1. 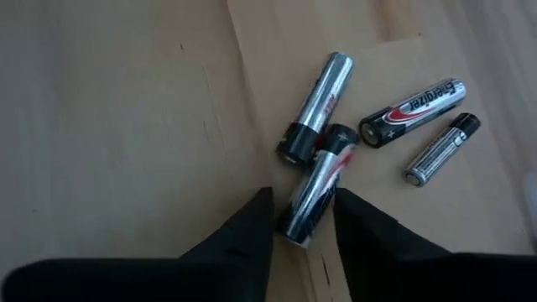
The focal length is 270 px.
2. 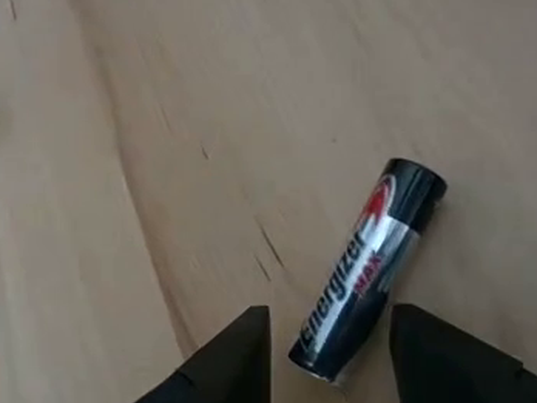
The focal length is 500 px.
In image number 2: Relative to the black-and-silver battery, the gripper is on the left.
